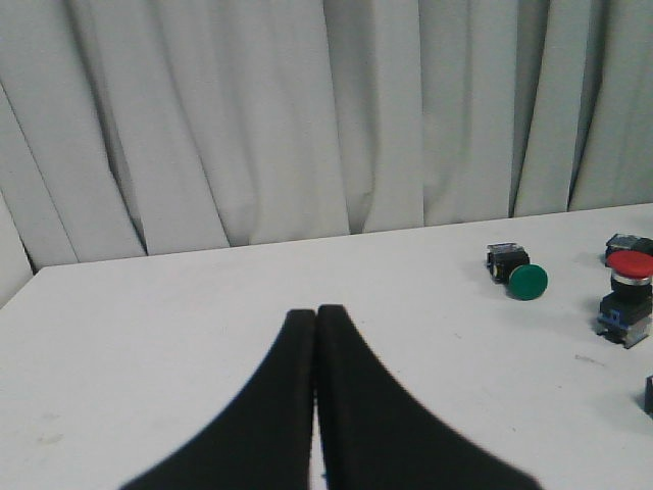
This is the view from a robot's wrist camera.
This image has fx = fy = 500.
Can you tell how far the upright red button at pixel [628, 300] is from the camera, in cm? The depth is 42.0 cm.
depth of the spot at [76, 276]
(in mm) Its depth is about 665 mm.
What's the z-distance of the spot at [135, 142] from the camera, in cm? 61.0 cm.
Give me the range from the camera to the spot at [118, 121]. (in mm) The camera is 598 mm from the spot at [118, 121].
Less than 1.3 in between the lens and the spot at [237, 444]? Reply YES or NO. NO
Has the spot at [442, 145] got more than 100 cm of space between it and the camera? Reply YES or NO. NO
